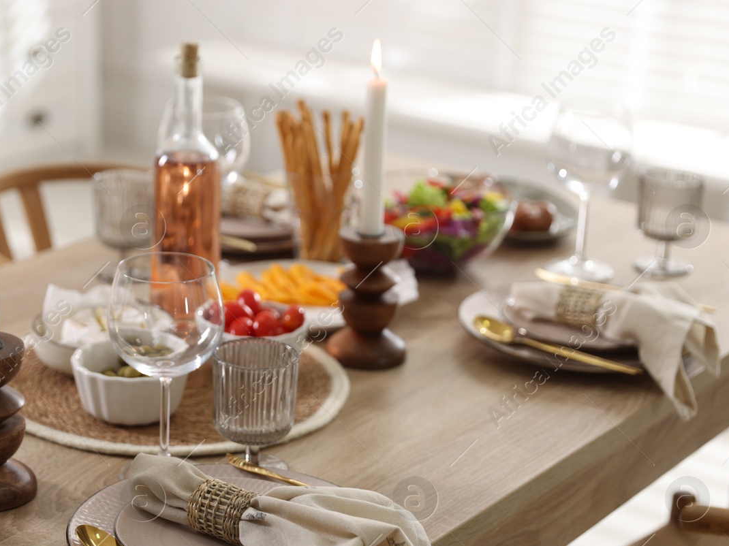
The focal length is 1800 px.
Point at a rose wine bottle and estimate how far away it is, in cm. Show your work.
Pixel: (187, 171)
Opposite edges: (184, 43), (200, 271)
Apparent size = √((200 − 184)² + (271 − 43)²) = 229 px
True size ≈ 24.9 cm
Depth = focal length × true size ÷ apparent size = 1800 × 24.9 ÷ 229 = 195.7 cm
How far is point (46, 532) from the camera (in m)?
1.58
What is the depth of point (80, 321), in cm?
189.1
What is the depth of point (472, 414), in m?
1.84
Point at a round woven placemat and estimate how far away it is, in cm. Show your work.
Pixel: (188, 417)
Opposite edges: (28, 417), (345, 401)
Apparent size = √((345 − 28)² + (417 − 401)²) = 317 px
True size ≈ 32.0 cm
Depth = focal length × true size ÷ apparent size = 1800 × 32.0 ÷ 317 = 181.7 cm
